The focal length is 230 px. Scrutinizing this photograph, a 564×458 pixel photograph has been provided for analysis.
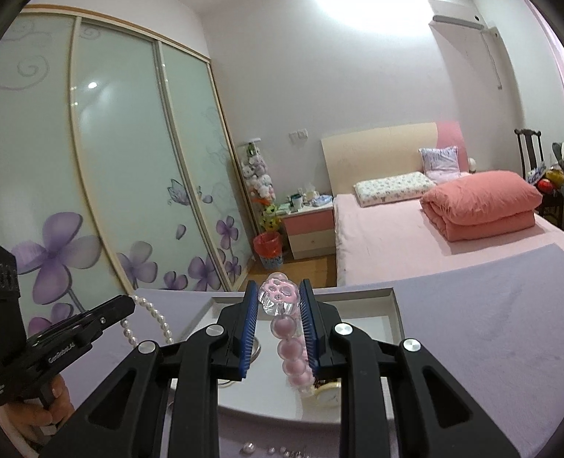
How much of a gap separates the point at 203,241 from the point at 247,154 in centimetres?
96.1

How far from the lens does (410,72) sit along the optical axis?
1.549 m

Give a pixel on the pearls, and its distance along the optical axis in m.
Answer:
[147, 321], 0.421 m

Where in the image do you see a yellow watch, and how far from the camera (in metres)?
[325,393], 0.179 metres

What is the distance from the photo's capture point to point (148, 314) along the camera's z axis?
44.7 centimetres

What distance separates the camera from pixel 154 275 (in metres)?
1.101

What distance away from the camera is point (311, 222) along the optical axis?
1965 mm

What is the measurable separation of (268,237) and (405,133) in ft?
5.457

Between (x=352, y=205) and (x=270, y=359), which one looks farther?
(x=352, y=205)

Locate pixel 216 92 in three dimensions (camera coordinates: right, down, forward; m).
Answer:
(-0.688, -1.450, 2.020)

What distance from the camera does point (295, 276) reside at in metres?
1.880

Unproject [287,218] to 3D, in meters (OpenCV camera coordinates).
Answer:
(0.046, -0.095, 2.015)

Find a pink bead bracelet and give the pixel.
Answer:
(292, 352)

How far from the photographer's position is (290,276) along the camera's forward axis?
6.205 ft

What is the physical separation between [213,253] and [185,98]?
51.28 inches

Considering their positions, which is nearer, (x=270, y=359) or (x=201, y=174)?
(x=270, y=359)

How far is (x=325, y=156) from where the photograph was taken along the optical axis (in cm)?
201.9

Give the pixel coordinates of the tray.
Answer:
(397, 321)

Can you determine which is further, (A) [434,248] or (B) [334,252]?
(B) [334,252]

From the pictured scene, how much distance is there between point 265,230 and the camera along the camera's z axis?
7.468 feet

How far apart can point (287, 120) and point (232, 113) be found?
1.958ft

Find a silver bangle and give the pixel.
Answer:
(255, 349)
